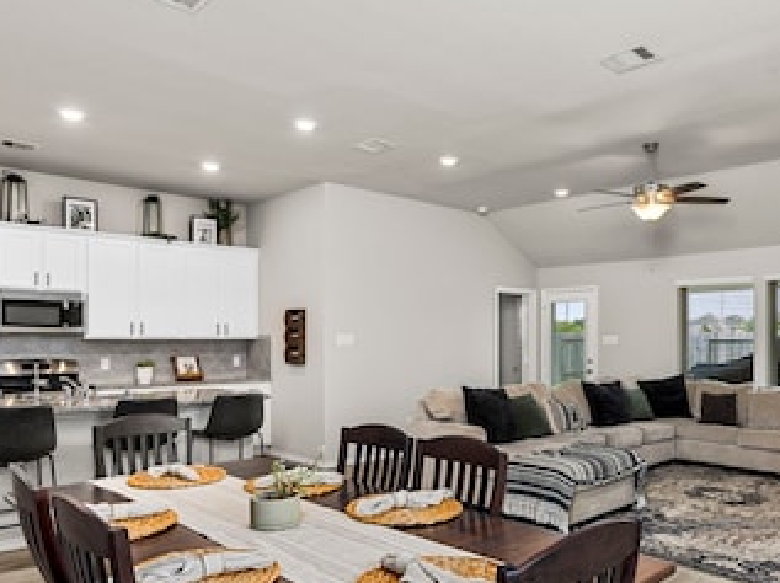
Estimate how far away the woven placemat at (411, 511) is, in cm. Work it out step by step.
Opposite edges: (346, 514), (463, 506)
Actual size ≈ 37.9 cm
Size in pixels = √((463 - 346)² + (514 - 506)²) = 117 px
Focal length ≈ 670 px
Depth = focal length · actual size / size in pixels = 670 · 37.9 / 117 = 217.0 cm
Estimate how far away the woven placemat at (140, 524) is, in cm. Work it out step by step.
Opposite edges: (112, 524), (176, 515)
Actual size ≈ 20.3 cm
Size in pixels = √((176 - 112)² + (524 - 515)²) = 65 px
Depth = focal length · actual size / size in pixels = 670 · 20.3 / 65 = 209.2 cm
